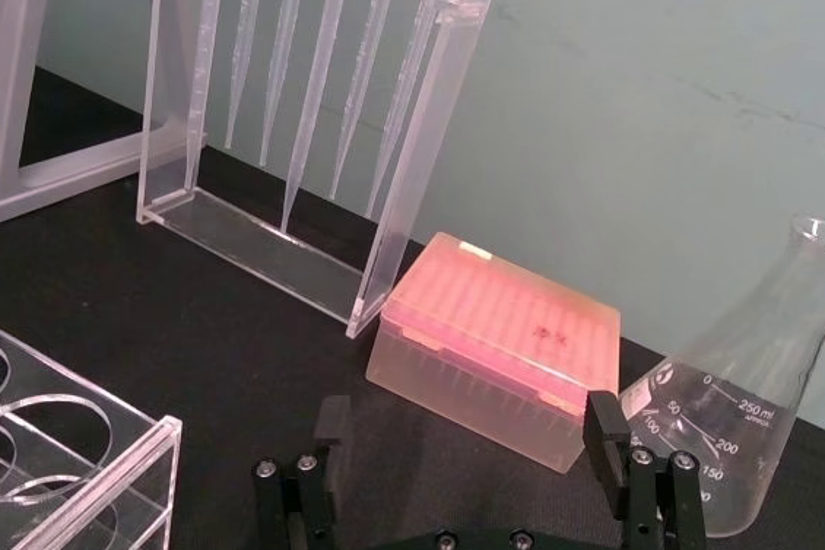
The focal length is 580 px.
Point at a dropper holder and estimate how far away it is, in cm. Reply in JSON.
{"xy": [219, 218], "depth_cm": 36.1}
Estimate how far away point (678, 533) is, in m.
0.122
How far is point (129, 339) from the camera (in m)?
0.270
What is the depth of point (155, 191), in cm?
34.5
